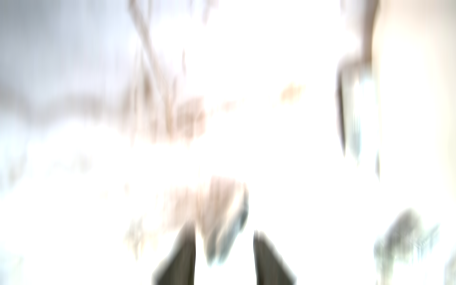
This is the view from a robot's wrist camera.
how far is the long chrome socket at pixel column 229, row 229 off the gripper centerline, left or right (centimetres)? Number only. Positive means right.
+0.2
